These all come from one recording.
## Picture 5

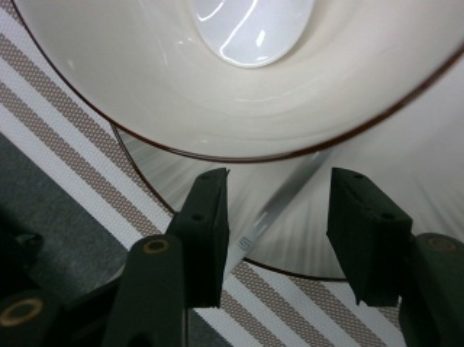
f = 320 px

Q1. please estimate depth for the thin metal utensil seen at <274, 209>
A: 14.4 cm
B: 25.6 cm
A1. A: 14.4 cm

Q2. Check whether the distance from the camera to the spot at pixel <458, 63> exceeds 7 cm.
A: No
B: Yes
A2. B: Yes

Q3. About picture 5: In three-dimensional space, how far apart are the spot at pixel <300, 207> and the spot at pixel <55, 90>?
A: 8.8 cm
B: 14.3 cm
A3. B: 14.3 cm

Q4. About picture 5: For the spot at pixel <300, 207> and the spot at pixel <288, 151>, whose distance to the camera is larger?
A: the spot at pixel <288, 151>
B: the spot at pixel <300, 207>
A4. B: the spot at pixel <300, 207>

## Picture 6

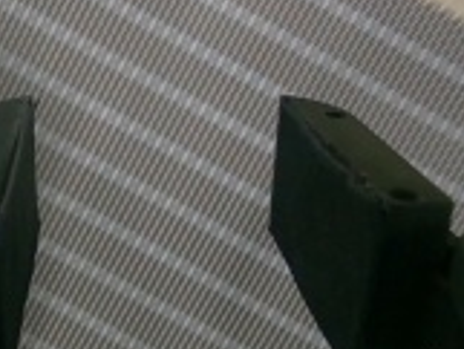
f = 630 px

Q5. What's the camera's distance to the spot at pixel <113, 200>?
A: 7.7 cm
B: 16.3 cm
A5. B: 16.3 cm

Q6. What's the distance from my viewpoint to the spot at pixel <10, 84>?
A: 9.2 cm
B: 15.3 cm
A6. B: 15.3 cm

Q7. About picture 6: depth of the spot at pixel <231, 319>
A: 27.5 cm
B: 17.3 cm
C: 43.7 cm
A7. B: 17.3 cm

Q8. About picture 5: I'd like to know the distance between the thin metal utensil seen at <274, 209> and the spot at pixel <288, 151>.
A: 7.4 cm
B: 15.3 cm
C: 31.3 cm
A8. A: 7.4 cm

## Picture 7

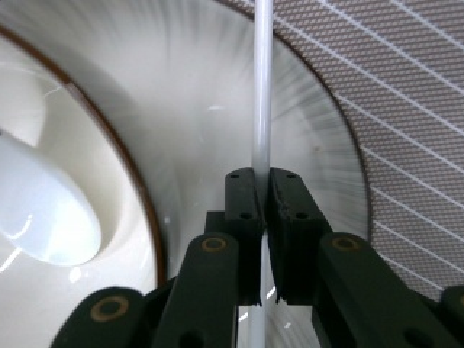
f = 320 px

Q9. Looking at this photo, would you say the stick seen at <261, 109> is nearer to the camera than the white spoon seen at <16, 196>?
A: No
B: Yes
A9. B: Yes

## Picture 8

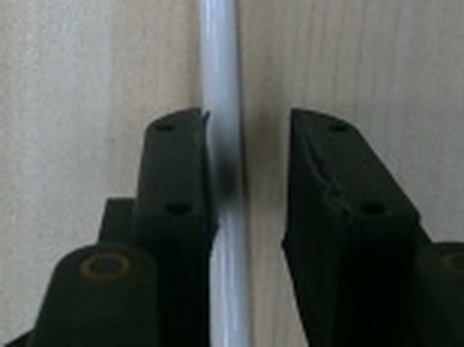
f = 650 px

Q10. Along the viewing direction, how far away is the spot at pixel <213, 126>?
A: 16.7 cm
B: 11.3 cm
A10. B: 11.3 cm

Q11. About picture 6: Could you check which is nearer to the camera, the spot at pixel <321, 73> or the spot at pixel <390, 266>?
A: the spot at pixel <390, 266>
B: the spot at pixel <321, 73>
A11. A: the spot at pixel <390, 266>

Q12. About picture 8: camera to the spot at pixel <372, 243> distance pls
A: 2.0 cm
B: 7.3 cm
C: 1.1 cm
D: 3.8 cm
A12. B: 7.3 cm

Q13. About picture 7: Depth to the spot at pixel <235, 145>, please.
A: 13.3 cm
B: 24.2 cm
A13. A: 13.3 cm

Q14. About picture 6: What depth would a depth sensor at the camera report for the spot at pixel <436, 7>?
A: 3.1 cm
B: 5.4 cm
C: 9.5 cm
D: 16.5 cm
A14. D: 16.5 cm

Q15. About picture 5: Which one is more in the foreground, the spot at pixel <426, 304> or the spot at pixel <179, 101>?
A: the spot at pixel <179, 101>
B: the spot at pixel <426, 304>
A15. B: the spot at pixel <426, 304>

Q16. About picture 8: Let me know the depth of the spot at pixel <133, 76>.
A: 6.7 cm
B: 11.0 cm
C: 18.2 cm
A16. B: 11.0 cm

